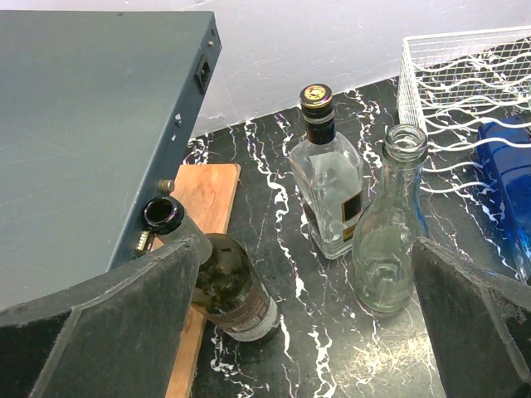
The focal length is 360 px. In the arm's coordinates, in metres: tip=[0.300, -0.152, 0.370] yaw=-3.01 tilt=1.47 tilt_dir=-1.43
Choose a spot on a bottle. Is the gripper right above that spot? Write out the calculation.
Bottle: pixel (324, 157)
Going straight down, the gripper lands at: (338, 377)
Error right in the picture ≈ 0.002 m
Error up in the picture ≈ 0.170 m
Picture right, in the arm's axes = (cos(yaw), sin(yaw)) = (cos(-3.01), sin(-3.01)) = (-0.991, -0.131)
Picture up, in the arm's axes = (-sin(yaw), cos(yaw)) = (0.131, -0.991)
Move = error right × picture right + error up × picture up = 0.002 × (-0.991, -0.131) + 0.170 × (0.131, -0.991) = (0.020, -0.169) m
Goal = tip + move = (0.300, -0.152) + (0.020, -0.169) = (0.320, -0.321) m
Distance to move = √(0.020² + (-0.169)²) = 0.170 m
Lined up (within 0.02 m)? 0.170 ≥ 0.02, so no
